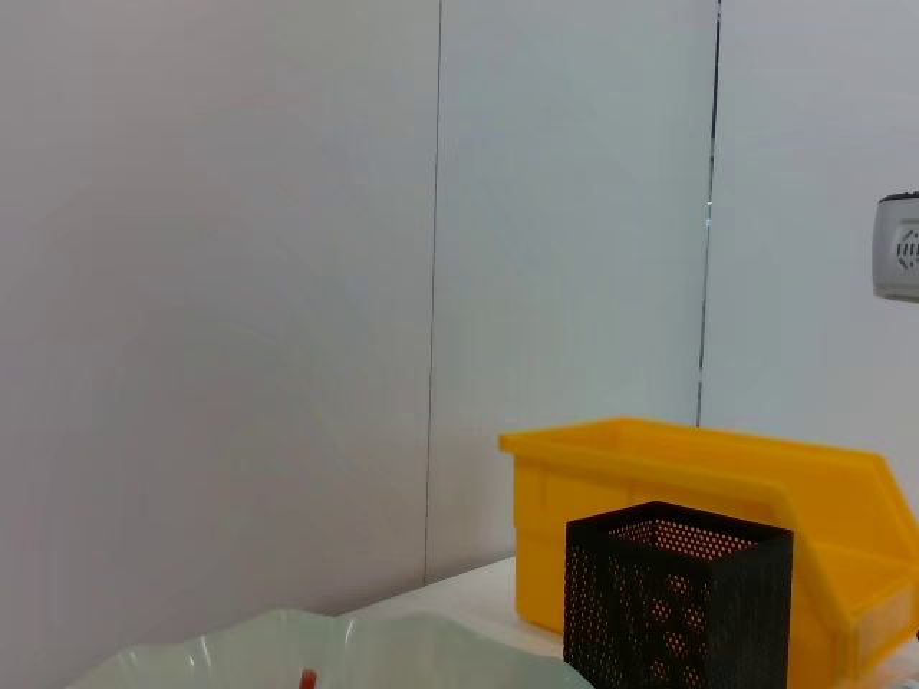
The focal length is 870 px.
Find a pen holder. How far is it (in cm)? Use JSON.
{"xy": [675, 589], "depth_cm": 34.8}
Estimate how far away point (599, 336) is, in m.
0.803
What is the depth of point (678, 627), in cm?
34.8
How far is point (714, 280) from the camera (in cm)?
92.7
